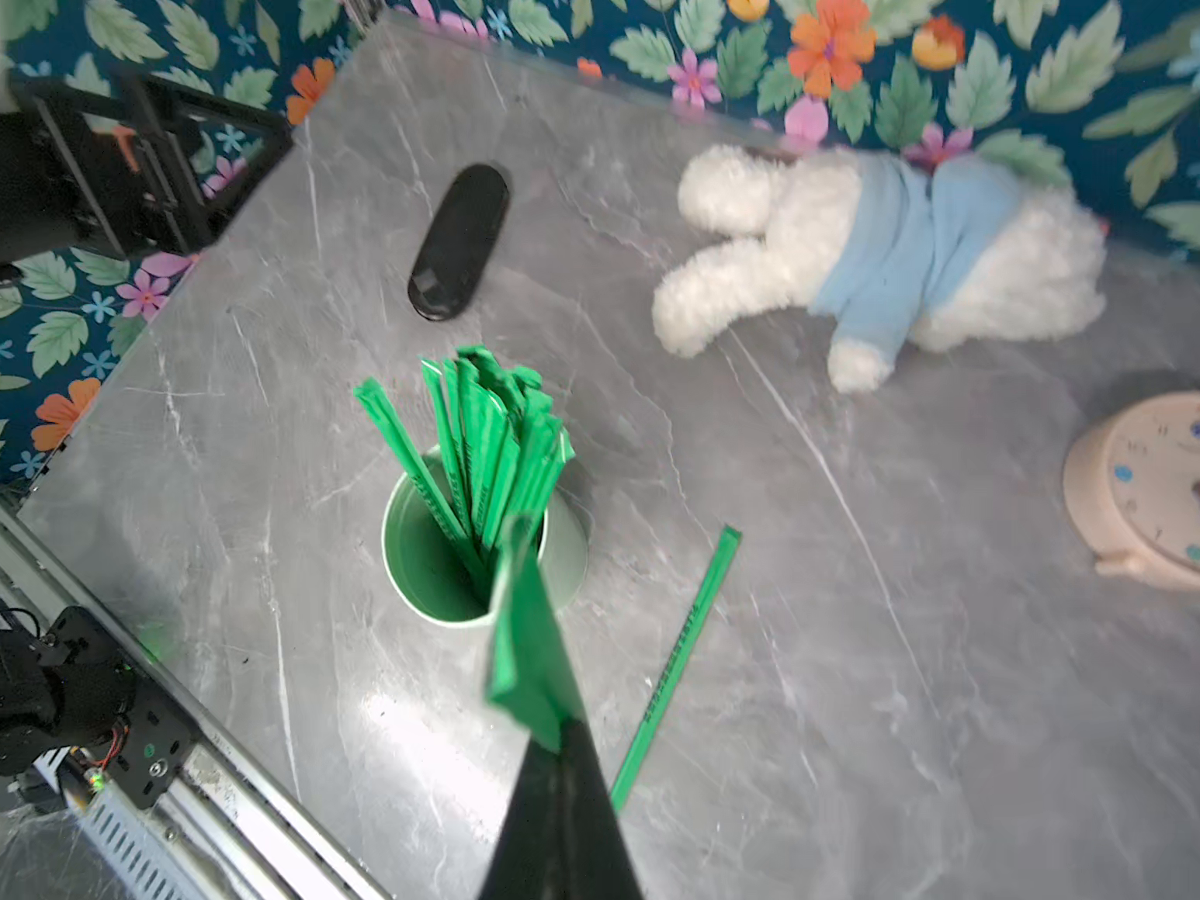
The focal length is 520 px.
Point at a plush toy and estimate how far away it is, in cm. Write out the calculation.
Position in the image: (948, 257)
Endpoints: (875, 387), (885, 154)
Apparent size = sqrt((885 - 875)^2 + (387 - 154)^2) = 233 px
True size: about 15.1 cm
Distance from the camera = focal length * true size / apparent size = 520 * 15.1 / 233 = 33.7 cm
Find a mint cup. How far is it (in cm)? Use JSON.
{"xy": [424, 570], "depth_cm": 34.4}
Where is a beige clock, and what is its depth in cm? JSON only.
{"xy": [1165, 470], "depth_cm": 34.6}
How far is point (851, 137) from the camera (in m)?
0.48
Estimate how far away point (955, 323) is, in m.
0.35
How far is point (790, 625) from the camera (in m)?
0.40
